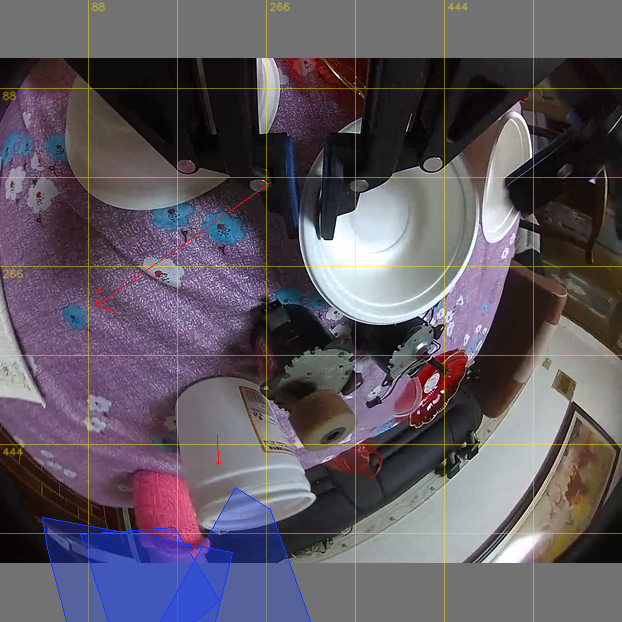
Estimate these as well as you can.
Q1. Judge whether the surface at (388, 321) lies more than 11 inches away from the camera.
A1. Nope

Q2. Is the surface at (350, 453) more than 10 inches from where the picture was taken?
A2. Yep

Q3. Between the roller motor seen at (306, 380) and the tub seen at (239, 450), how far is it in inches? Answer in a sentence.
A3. A straight line from the tub seen at (239, 450) to the roller motor seen at (306, 380) would be 2.4 inches long.

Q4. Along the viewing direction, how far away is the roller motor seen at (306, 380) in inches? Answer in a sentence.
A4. The range from the camera to the roller motor seen at (306, 380) is 5.3 inches.

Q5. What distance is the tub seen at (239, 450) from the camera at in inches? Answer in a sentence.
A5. The distance from the camera to the tub seen at (239, 450) is 4.5 inches.

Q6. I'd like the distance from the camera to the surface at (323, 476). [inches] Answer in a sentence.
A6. The surface at (323, 476) has a depth from the camera of 34.1 inches.

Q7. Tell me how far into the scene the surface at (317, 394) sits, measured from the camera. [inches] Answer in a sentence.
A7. The z-distance from the camera to the surface at (317, 394) is 4.8 inches.

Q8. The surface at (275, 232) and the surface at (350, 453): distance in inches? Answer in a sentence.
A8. The distance of the surface at (275, 232) from the surface at (350, 453) is about 23.1 inches.

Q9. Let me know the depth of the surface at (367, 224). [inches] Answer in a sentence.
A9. From the lens, the surface at (367, 224) is about 6.3 inches away.

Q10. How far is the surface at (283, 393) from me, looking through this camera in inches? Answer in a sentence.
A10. Along the camera's viewing axis, the surface at (283, 393) is 5.1 inches out.

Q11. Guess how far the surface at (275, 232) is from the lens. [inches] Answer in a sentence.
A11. From the look of it, the surface at (275, 232) is 5.6 inches from the camera.

